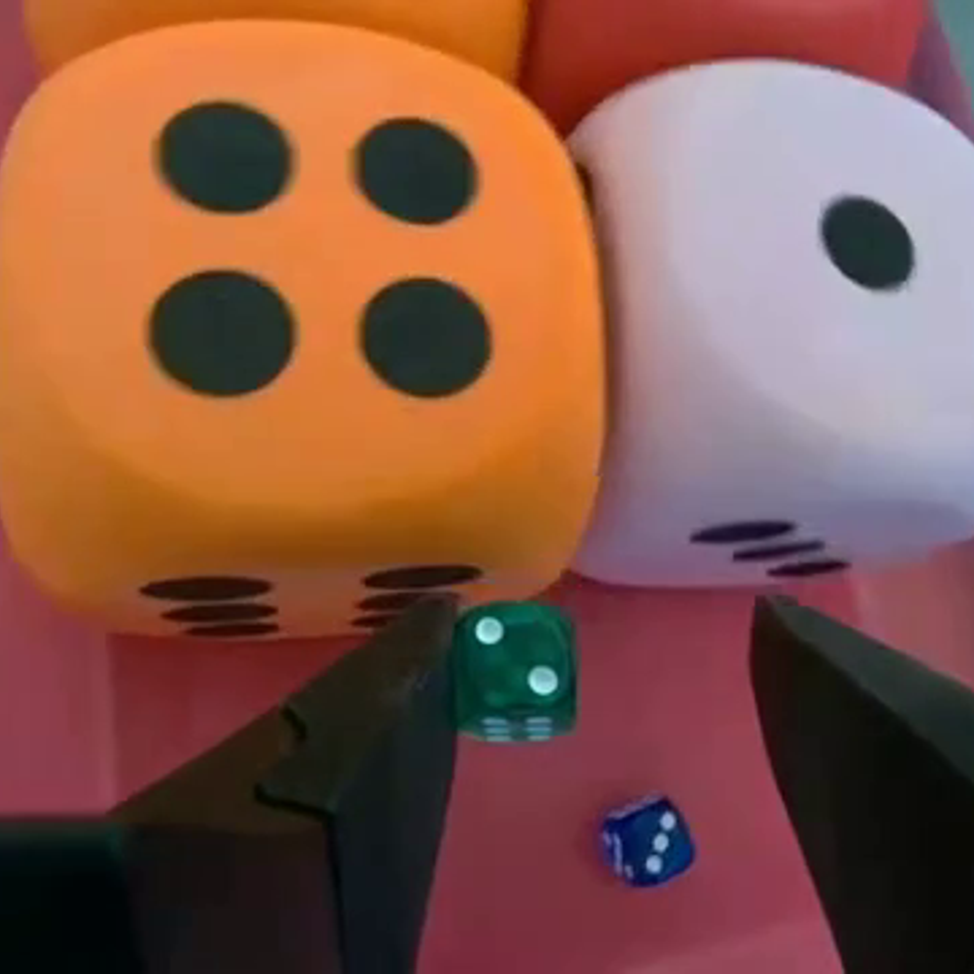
Operator: Look at the small blue die at (645, 840). Is the small green die at (518, 672) farther from the camera than that, or closer?
Robot: closer
Operator: Judging by the image, which way, down or up, should the small blue die at (645, 840) go to reach the small green die at (518, 672)?
Robot: up
Operator: Which side of the image should the small blue die at (645, 840) move toward to become horizontally centred?
Robot: left
